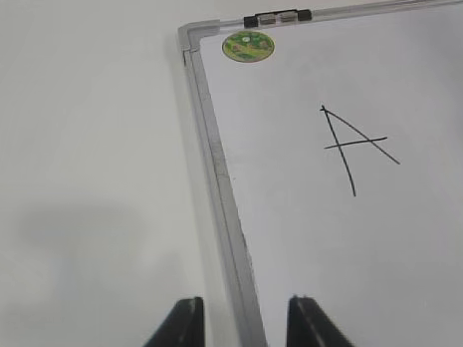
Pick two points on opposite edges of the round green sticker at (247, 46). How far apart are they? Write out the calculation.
Real size: about 5.6 cm
Edges: (223, 46), (274, 46)
Size in pixels = 274 - 223 = 51 px
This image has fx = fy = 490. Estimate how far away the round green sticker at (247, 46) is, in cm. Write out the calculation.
Depth = focal length * real size / size in pixels = 490 * 5.6 / 51 = 53.8 cm
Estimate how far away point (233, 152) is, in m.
0.441
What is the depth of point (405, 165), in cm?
42.7
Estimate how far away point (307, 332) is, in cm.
9.7
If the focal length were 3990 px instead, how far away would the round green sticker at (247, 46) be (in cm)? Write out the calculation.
Depth = focal length * real size / size in pixels = 3990 * 5.6 / 51 = 438.1 cm
